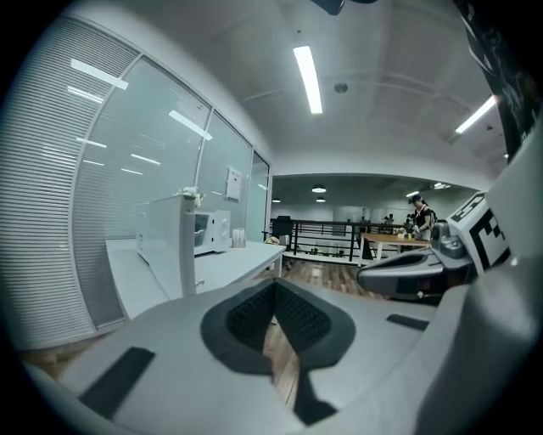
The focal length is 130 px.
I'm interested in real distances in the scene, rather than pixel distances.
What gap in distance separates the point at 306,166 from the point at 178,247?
3.133m

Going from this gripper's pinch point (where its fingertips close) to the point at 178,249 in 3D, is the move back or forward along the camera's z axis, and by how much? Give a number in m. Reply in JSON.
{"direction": "forward", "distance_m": 0.076}

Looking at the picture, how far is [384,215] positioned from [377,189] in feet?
3.004

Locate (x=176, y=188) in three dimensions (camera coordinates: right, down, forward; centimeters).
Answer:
(-91.5, -27.6, 104.8)

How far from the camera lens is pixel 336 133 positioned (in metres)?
2.587

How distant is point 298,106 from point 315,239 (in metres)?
3.396

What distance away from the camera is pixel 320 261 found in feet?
9.621

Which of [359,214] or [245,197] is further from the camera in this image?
[359,214]

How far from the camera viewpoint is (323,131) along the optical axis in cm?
269.0

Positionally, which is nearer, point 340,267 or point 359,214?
point 340,267

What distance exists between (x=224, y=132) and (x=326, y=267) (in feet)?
10.148

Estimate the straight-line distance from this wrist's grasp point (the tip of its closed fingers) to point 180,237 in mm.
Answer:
180

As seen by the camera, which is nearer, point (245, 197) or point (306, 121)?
point (245, 197)

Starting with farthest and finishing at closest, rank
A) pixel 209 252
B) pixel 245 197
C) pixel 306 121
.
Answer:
pixel 306 121 → pixel 245 197 → pixel 209 252

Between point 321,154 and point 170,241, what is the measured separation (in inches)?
128.33

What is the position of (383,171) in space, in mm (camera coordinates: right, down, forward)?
(2424, -995, 2177)

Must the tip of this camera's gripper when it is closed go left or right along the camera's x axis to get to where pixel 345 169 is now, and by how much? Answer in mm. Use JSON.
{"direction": "right", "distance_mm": 1625}

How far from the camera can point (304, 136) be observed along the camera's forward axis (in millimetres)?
2902

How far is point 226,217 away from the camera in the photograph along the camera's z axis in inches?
28.44

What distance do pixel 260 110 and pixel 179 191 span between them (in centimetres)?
262.7

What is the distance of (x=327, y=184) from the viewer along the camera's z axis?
424.1 cm

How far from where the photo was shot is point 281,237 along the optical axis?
263.1 centimetres

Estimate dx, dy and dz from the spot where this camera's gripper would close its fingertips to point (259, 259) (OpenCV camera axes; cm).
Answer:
(-7.9, 17.8, 56.2)

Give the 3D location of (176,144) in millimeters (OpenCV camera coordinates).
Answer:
(-926, -700, 976)

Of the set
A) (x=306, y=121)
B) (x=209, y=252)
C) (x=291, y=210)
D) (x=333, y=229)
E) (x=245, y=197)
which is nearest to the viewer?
(x=209, y=252)

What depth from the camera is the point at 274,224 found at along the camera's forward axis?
2919 mm

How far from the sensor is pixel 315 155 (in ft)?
9.185
